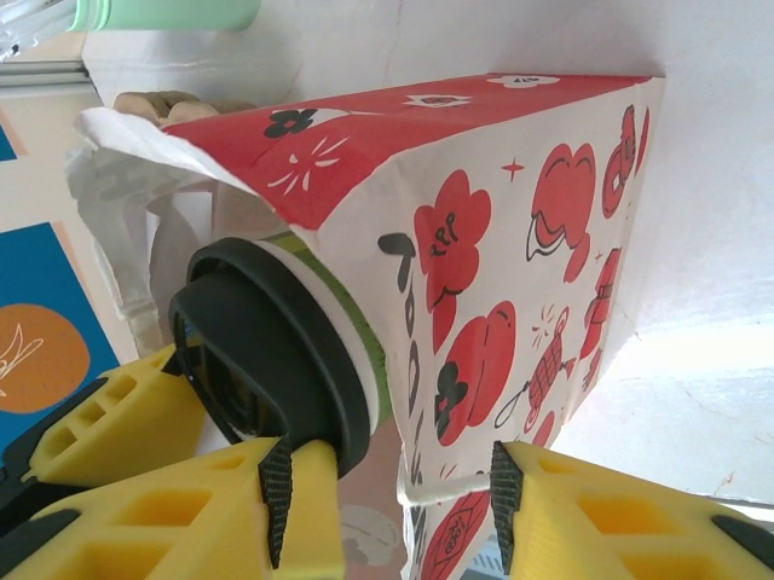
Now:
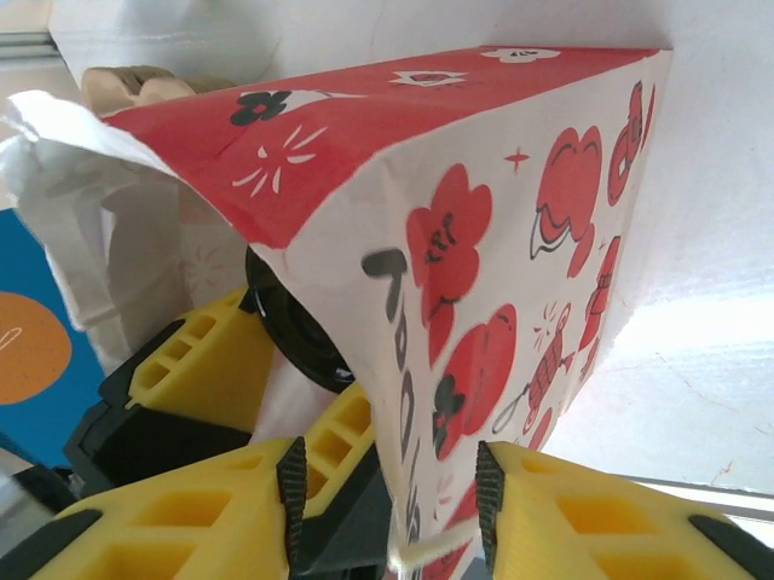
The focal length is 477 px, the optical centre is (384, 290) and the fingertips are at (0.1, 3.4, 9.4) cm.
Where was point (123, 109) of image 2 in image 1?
[175, 124]
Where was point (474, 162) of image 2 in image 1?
[474, 169]
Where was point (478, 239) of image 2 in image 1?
[478, 238]
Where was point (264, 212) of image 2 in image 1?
[296, 204]
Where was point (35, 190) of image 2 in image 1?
[92, 194]
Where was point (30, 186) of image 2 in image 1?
[88, 190]
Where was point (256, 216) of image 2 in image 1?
[290, 208]
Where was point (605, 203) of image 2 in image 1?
[600, 215]
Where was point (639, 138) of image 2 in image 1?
[632, 156]
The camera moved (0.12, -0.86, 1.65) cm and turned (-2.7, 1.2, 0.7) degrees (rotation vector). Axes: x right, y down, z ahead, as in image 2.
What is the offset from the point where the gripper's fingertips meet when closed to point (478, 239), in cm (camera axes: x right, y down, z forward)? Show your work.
Same point in image 1: (478, 238)
Lens distortion: small
Corrected for the turn = (478, 238) rotated by (2.7, -1.2, -0.7) degrees = (467, 214)
Disparity in y = 214 - 239 = -25 px
Pixels from centre = 214 - 290 = -76 px
Depth = (focal length × move down - pixels from centre × move ahead) / disparity = (477 × (-0.86) - (-76) × 1.65) / (-25) = (-410.22 - (-125.4)) / (-25) = -284.82 / (-25) = 11.4 cm
Right of the camera = (x - centre x) × depth / focal length = (478 - 384) × 11.4 / 477 = 2.2 cm
Down from the camera = (y - centre y) × depth / focal length = (239 - 290) × 11.4 / 477 = -1.2 cm
Offset = (right, down, depth) - fingertips = (2.2, -1.2, 11.4) - (0.1, 3.4, 9.4) = (2.1, -4.6, 2.0) cm
Between the fingers? no
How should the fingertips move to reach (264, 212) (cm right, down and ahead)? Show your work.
Same point in image 1: (296, 204)
Lens distortion: small
Corrected for the turn = (296, 204) rotated by (2.7, -1.2, -0.7) degrees = (284, 181)
Disparity in y = 181 - 212 = -31 px
Pixels from centre = 181 - 290 = -109 px
Depth = (focal length × move down - pixels from centre × move ahead) / disparity = (477 × (-0.86) - (-109) × 1.65) / (-31) = (-410.22 - (-179.85)) / (-31) = -230.37 / (-31) = 7.4 cm
Right of the camera = (x - centre x) × depth / focal length = (264 - 384) × 7.4 / 477 = -1.9 cm
Down from the camera = (y - centre y) × depth / focal length = (212 - 290) × 7.4 / 477 = -1.2 cm
Offset = (right, down, depth) - fingertips = (-1.9, -1.2, 7.4) - (0.1, 3.4, 9.4) = (-2.0, -4.6, -2.0) cm
Between the fingers? no
